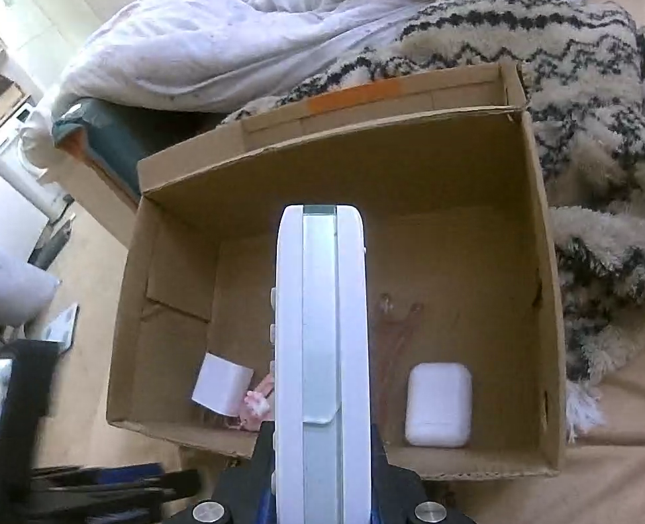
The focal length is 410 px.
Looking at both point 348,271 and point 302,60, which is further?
point 302,60

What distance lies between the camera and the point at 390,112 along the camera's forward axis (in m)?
0.39

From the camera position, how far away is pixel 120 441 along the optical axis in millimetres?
344

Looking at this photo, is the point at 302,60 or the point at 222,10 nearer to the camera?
the point at 302,60

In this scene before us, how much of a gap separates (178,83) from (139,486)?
1.813 feet

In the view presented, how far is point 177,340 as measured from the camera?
1.060ft

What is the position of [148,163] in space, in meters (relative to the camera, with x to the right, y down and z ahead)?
(-0.147, -0.089, 0.322)

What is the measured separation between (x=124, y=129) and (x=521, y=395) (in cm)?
65.0

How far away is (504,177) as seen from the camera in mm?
253

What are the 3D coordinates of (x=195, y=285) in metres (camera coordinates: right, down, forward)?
(-0.113, 0.019, 0.351)

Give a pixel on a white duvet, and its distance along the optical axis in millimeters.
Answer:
(325,0), 632 millimeters

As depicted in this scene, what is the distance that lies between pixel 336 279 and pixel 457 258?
216 mm

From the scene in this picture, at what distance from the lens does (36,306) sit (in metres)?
1.69

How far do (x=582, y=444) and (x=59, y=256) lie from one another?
2.52 metres

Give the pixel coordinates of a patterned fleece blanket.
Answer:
(610,139)

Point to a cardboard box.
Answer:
(537, 245)

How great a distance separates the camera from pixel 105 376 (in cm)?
117.3

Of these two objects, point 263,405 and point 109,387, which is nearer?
point 109,387

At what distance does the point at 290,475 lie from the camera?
7.6 centimetres

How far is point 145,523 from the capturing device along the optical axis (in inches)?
6.29
